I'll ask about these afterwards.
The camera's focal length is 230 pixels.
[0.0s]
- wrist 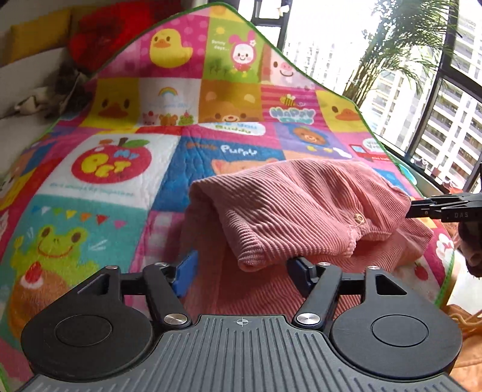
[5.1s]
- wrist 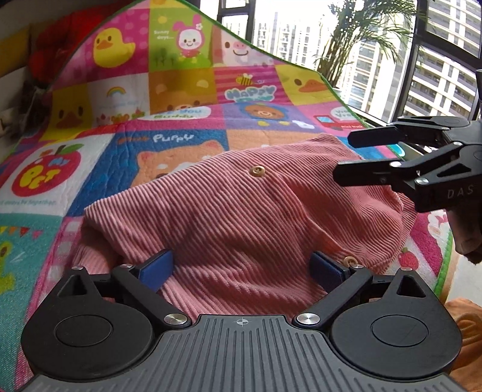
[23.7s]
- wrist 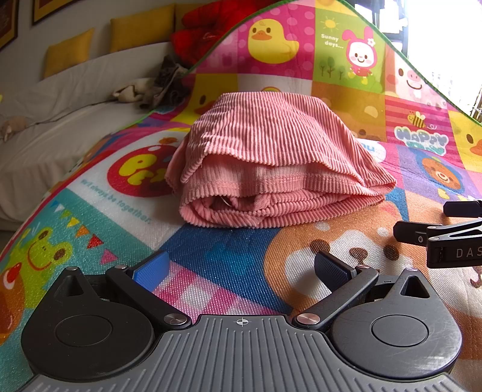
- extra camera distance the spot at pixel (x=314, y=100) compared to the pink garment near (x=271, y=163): 9 cm.
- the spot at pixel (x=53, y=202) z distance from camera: 20 cm.
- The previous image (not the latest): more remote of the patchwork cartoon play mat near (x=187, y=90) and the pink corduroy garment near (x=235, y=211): The patchwork cartoon play mat.
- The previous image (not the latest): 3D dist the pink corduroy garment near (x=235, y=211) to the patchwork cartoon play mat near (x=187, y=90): 55 cm.
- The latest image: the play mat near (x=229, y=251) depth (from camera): 16 cm.
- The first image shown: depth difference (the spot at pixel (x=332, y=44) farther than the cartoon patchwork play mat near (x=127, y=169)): 167 cm.
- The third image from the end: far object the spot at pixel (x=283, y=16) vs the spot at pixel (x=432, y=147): The spot at pixel (x=283, y=16).
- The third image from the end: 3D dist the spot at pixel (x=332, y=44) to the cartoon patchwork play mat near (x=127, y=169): 267 cm.
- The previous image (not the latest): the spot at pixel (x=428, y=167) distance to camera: 11 cm.
